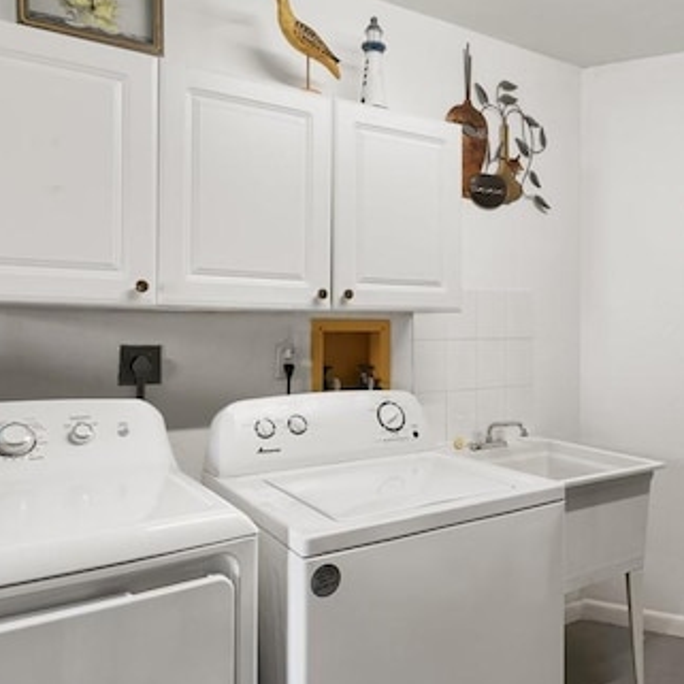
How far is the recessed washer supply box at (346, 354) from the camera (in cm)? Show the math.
Opposite edges: (310, 354), (391, 354)
True size ≈ 28.1 cm
Size in pixels = 391 - 310 = 81 px
Focal length ≈ 690 px
Distance = focal length * true size / size in pixels = 690 * 28.1 / 81 = 239.4 cm
